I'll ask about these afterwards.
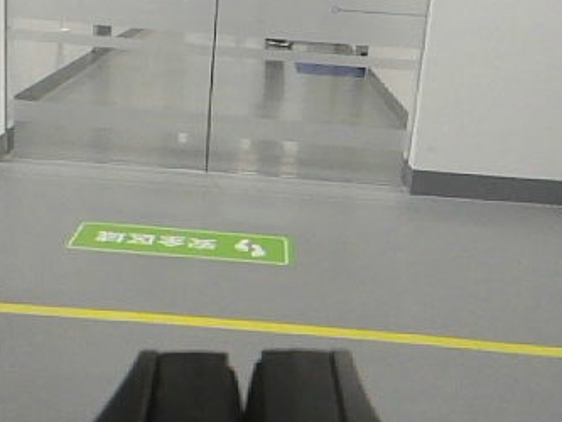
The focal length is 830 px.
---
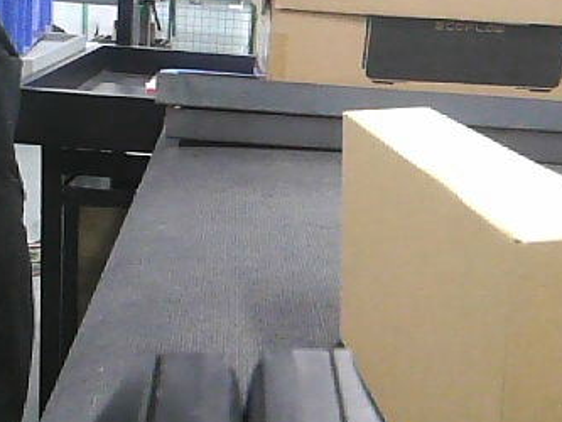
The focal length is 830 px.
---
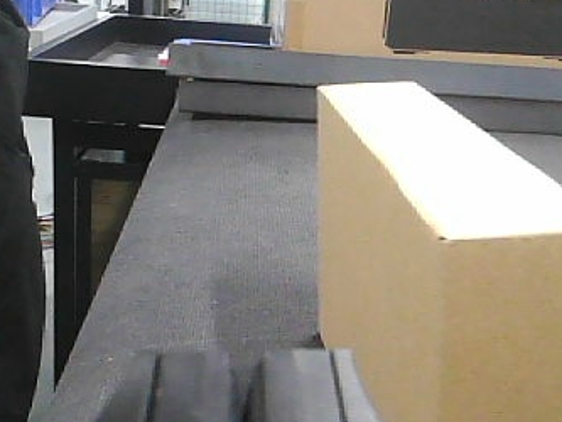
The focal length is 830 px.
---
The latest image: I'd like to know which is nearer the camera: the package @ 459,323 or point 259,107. The package @ 459,323
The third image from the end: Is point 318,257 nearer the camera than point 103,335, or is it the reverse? Point 103,335
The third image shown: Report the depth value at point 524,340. 0.8 feet
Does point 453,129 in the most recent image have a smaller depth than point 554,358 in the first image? Yes
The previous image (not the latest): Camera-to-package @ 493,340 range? 1.0 feet
